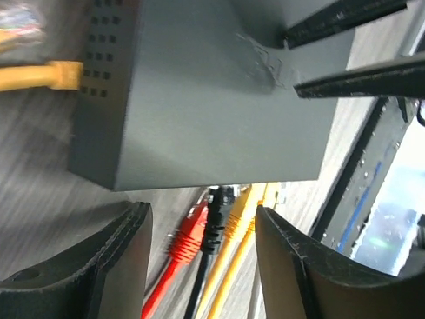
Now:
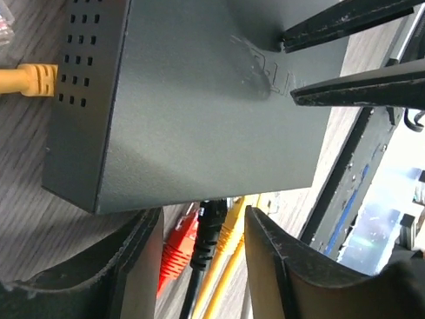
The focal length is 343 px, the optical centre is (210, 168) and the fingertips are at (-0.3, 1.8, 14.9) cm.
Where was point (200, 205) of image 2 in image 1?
[210, 193]
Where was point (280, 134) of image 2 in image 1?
[284, 126]
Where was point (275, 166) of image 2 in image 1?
[281, 157]
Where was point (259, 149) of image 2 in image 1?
[264, 140]
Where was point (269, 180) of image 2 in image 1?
[275, 170]
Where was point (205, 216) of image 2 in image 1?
[214, 203]
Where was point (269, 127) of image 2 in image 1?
[274, 119]
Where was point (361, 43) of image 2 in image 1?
[370, 40]
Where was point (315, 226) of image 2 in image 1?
[327, 222]
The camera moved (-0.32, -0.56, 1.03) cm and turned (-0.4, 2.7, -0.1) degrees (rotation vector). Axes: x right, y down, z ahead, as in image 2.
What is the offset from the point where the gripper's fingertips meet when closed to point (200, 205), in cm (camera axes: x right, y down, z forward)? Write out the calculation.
In image 1: (210, 193)
Lens distortion: small
Without the rotation = (210, 193) rotated by (0.4, -2.7, 0.1) degrees = (194, 191)
Shift in y = 191 - 205 = -14 px
Pixels from centre = 191 - 168 = 23 px
Depth = (focal length * move down - pixels from centre * move ahead) / shift = (343 * (-0.56) - 23 * 1.03) / (-14) = (-192.08 - 23.69) / (-14) = -215.77 / (-14) = 15.4 cm
Right of the camera = (x - centre x) * depth / focal length = (200 - 210) * 15.4 / 343 = -0.4 cm
Down from the camera = (y - centre y) * depth / focal length = (205 - 168) * 15.4 / 343 = 1.7 cm
From the fingertips = (right, down, depth) - fingertips = (-0.4, 1.7, 15.4) - (-0.3, 1.8, 14.9) = (-0.1, -0.1, 0.5) cm
Between the fingers? yes
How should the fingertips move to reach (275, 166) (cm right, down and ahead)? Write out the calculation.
In image 1: (281, 157)
Lens distortion: small
Without the rotation = (281, 157) rotated by (0.4, -2.7, 0.1) degrees = (264, 155)
Shift in x = 264 - 275 = -11 px
Pixels from centre = 264 - 210 = 54 px
Depth = (focal length * move right - pixels from centre * move ahead) / shift = (343 * (-0.32) - 54 * 1.03) / (-11) = (-109.76 - 55.62) / (-11) = -165.38 / (-11) = 15.0 cm
Right of the camera = (x - centre x) * depth / focal length = (275 - 210) * 15.0 / 343 = 2.8 cm
Down from the camera = (y - centre y) * depth / focal length = (166 - 168) * 15.0 / 343 = -0.1 cm
From the fingertips = (right, down, depth) - fingertips = (2.8, -0.1, 15.0) - (-0.3, 1.8, 14.9) = (3.1, -1.9, 0.1) cm
Between the fingers? no
